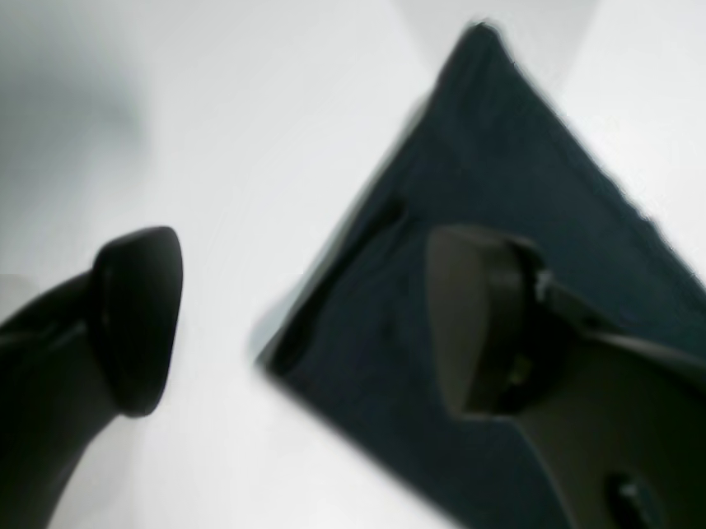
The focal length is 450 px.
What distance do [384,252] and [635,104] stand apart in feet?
1.243

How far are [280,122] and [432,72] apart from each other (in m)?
0.136

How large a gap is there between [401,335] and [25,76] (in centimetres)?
21.8

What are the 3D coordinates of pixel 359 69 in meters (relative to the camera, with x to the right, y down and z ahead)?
(0.004, -0.127, 0.291)

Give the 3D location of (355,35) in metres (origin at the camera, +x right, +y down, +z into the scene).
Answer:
(0.001, -0.153, 0.298)

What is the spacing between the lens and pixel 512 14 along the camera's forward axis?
0.398 metres

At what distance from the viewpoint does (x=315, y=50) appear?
278 millimetres

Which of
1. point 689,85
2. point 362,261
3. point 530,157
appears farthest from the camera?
point 689,85

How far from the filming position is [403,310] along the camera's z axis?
249mm

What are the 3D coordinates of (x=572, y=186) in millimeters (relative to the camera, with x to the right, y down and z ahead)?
(174, -63, 373)

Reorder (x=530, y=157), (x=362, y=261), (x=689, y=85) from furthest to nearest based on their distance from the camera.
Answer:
(x=689, y=85), (x=530, y=157), (x=362, y=261)

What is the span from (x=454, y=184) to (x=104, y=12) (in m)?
0.224

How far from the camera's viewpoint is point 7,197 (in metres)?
0.171

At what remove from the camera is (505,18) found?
1.280 ft

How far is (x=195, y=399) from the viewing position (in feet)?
0.617

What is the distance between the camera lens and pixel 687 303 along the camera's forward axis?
0.417 m

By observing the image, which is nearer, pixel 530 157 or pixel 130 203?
pixel 130 203

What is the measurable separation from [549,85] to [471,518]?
0.343m

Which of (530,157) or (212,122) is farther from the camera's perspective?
(530,157)

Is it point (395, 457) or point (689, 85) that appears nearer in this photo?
point (395, 457)

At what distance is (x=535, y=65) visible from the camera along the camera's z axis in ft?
1.295

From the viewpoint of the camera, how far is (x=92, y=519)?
6.23 inches

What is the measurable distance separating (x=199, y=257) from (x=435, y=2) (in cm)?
27.9
